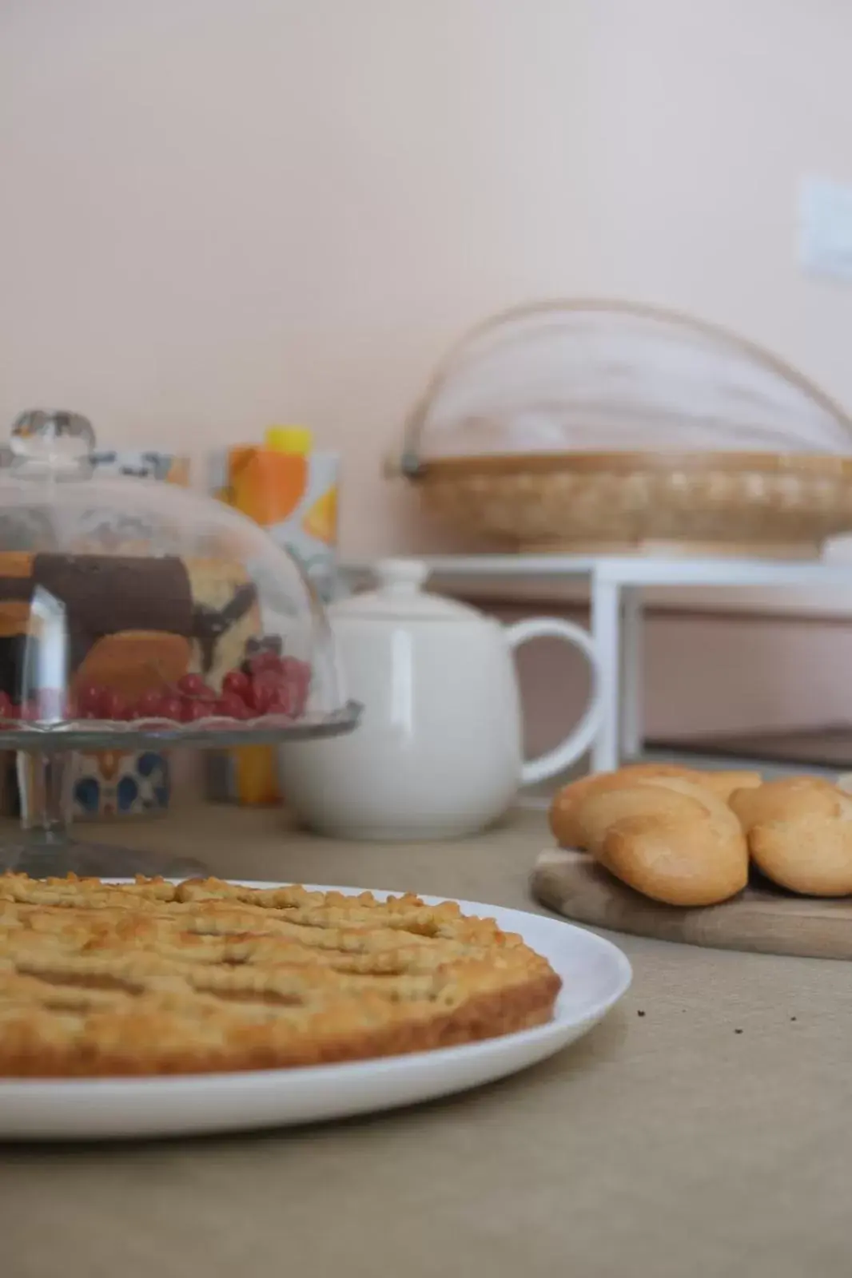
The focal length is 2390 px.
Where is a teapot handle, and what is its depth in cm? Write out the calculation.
Position in the image: (591, 709)
Opposite edges: (558, 617), (563, 771)
Apparent span = √((563 − 558)² + (771 − 617)²) = 154 px
Real span ≈ 9.3 cm
Depth = focal length × real span ÷ apparent span = 2390 × 9.3 ÷ 154 = 144.3 cm
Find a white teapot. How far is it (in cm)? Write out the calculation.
Position in the image: (426, 716)
Opposite edges: (334, 834), (531, 619)
Apparent span = √((531 − 334)² + (834 − 619)²) = 292 px
Real span ≈ 16.9 cm
Depth = focal length × real span ÷ apparent span = 2390 × 16.9 ÷ 292 = 138.3 cm
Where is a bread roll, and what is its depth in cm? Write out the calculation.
Position in the image: (630, 776)
Opposite edges: (551, 811), (758, 773)
Apparent span = √((758 − 551)² + (811 − 773)²) = 210 px
Real span ≈ 10.9 cm
Depth = focal length × real span ÷ apparent span = 2390 × 10.9 ÷ 210 = 124.1 cm
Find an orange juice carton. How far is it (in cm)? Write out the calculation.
Position in the image: (294, 528)
Opposite edges: (246, 804), (292, 426)
Apparent span = √((292 − 246)² + (804 − 426)²) = 381 px
Real span ≈ 24.1 cm
Depth = focal length × real span ÷ apparent span = 2390 × 24.1 ÷ 381 = 151.2 cm
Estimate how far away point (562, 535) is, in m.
1.548
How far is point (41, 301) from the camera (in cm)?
150.8
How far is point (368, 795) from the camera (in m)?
1.380
